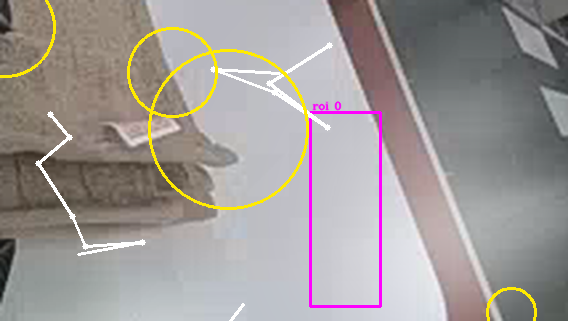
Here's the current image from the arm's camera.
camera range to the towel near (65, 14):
0.8 ft
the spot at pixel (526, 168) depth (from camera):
14.2 ft
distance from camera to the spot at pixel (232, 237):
1.0 ft
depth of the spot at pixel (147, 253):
0.8 ft
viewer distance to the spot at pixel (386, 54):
9.9 ft
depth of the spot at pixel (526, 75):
18.9 ft
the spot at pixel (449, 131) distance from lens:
10.9 ft
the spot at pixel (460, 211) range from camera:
9.7 ft
